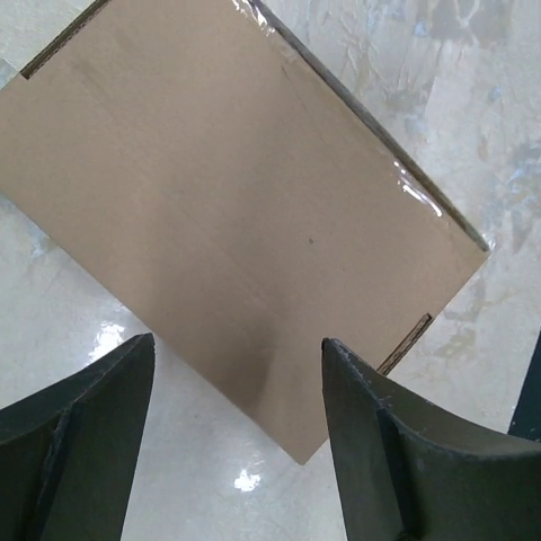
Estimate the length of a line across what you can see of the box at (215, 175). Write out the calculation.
True span ≈ 19.7 cm
Opposite edges: (61, 34), (405, 349)
Apparent span = √((405 − 61)² + (349 − 34)²) = 466 px
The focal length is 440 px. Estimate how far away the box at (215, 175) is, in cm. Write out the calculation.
Depth = focal length × true span / apparent span = 440 × 19.7 / 466 = 18.6 cm
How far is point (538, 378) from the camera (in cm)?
24.7
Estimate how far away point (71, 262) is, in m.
0.209
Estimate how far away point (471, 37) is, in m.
0.235
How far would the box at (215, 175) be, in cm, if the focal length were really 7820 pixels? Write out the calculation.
Depth = focal length × true span / apparent span = 7820 × 19.7 / 466 = 330.6 cm
